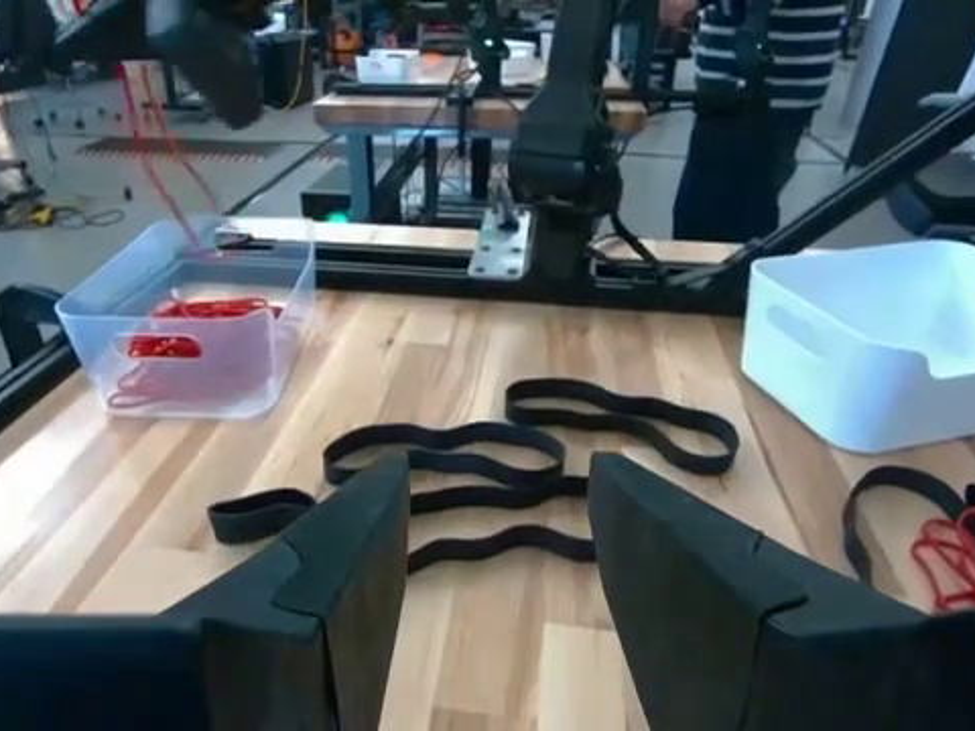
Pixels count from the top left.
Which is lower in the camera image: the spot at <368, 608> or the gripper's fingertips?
The spot at <368, 608>
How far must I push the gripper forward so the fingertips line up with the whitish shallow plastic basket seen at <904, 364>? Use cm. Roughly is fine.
About 25 centimeters
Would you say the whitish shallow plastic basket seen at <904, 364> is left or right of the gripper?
Right
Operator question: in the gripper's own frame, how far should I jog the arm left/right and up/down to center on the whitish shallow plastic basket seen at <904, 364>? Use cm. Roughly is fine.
Right 25 centimeters; down 7 centimeters
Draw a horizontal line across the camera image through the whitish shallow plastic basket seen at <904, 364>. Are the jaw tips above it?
No
